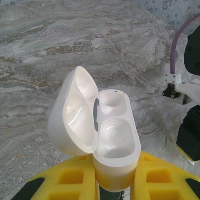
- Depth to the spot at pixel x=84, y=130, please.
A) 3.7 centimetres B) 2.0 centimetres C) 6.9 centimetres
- C
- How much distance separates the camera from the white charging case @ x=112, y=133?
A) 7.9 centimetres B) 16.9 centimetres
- A
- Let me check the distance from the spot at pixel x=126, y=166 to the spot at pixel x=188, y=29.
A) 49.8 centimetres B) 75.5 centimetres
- B
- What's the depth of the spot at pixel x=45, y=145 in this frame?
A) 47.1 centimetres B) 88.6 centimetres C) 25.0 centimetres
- C
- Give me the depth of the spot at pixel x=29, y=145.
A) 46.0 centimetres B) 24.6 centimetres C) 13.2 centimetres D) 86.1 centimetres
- B
